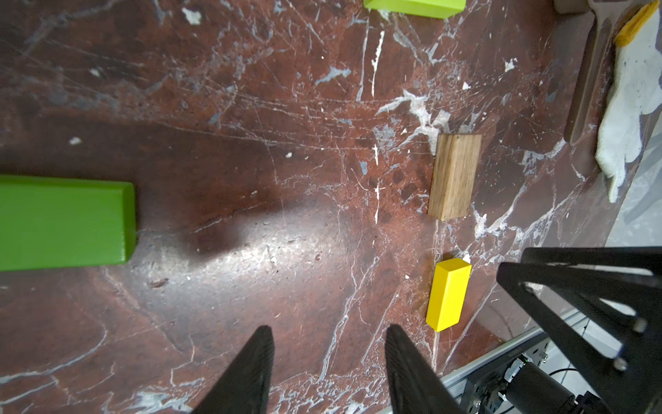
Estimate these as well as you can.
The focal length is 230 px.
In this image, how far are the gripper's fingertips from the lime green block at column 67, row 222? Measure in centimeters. Roughly 10.6 cm.
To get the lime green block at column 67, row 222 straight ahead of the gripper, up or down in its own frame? Up.
